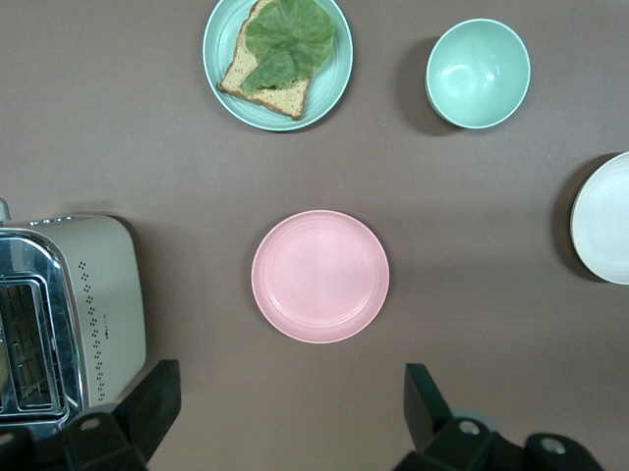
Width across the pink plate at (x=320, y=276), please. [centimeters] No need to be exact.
About 20 cm

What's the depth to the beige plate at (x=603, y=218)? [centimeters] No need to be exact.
About 55 cm

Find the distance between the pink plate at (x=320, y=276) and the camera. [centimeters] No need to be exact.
About 57 cm

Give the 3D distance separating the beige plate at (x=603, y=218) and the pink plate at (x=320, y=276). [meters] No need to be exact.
About 0.42 m

